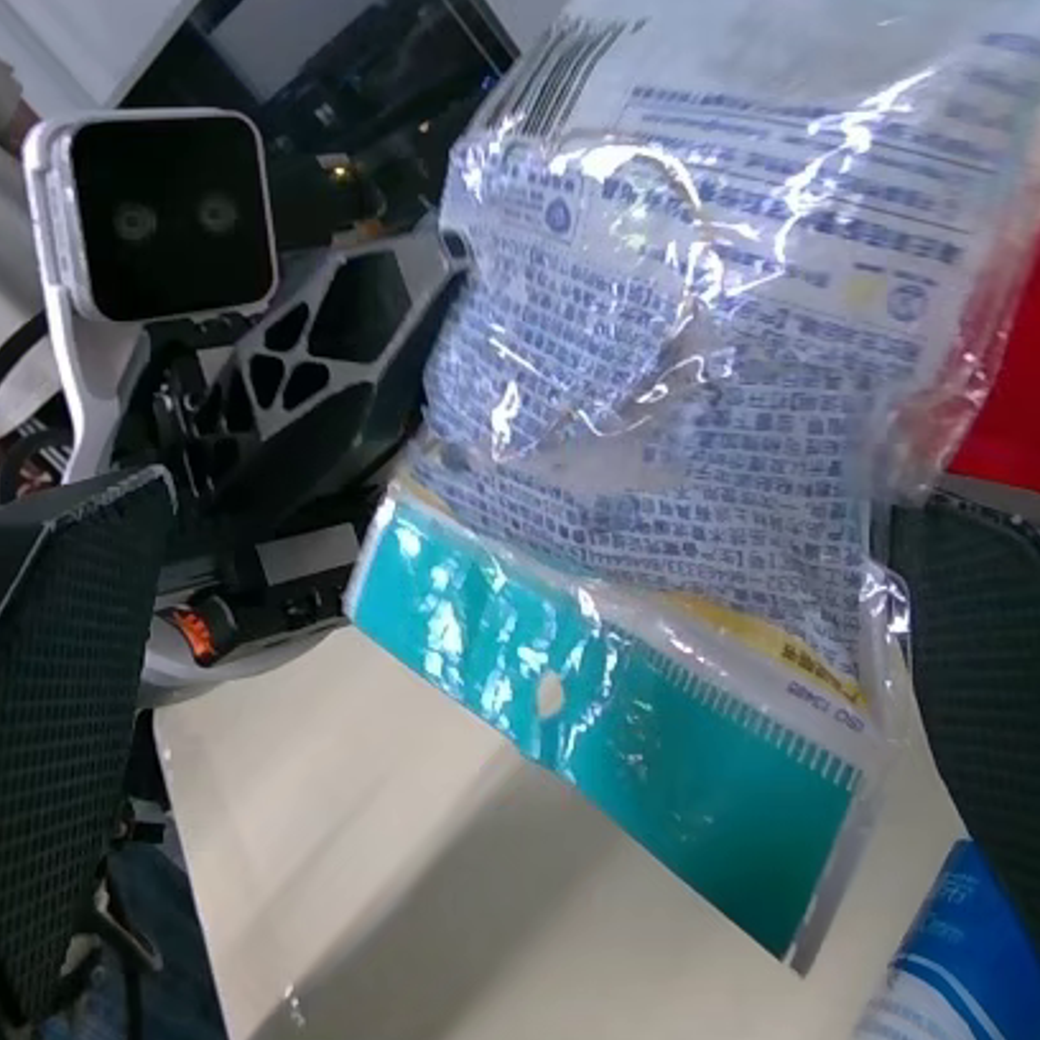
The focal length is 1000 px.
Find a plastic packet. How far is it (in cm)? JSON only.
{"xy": [730, 289], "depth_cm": 9.5}
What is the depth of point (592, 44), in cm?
11.2
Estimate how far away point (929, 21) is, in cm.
9.1
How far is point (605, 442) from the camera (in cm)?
10.9
